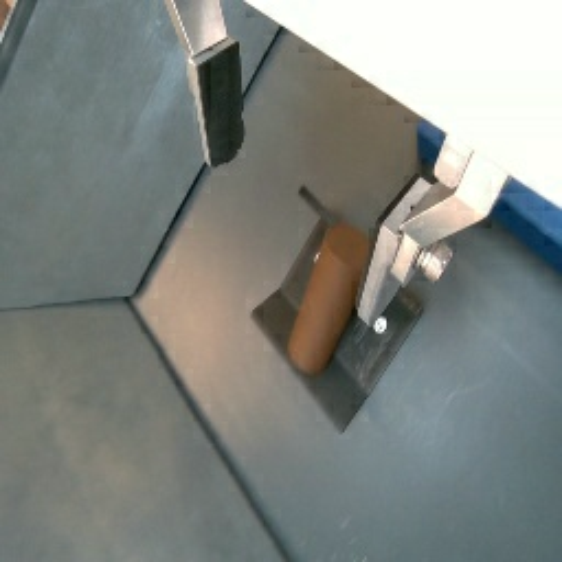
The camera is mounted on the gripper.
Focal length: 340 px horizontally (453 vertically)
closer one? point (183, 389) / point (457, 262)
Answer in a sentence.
Point (457, 262) is the nearer one.
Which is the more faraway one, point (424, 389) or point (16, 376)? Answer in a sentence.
The more distant is point (16, 376).
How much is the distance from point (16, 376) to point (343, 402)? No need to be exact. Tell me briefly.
Roughly 36 centimetres in a straight line.
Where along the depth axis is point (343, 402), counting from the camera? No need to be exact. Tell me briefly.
About 31 centimetres from the camera.
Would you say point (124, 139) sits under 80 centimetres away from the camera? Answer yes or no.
yes
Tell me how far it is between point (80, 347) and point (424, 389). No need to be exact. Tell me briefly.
~38 centimetres
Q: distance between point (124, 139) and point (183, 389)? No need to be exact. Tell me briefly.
23 centimetres or so.
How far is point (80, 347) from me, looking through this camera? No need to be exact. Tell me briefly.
Roughly 41 centimetres.
